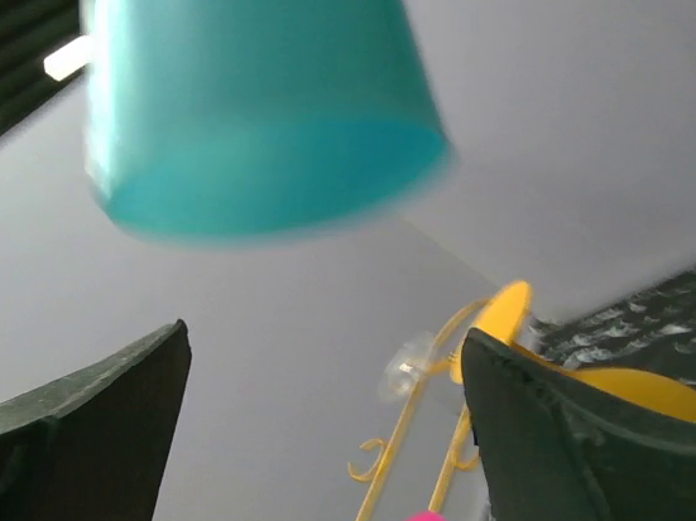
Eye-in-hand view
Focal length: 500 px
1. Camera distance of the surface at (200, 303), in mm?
~785 millimetres.
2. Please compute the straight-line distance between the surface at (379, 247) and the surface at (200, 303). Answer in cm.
~35.8 centimetres.
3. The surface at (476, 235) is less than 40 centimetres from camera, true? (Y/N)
N.
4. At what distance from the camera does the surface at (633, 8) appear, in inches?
~22.6 inches.
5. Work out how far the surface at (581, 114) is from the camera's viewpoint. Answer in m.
~0.689 metres.
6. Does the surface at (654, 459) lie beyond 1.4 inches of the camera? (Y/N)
Y.
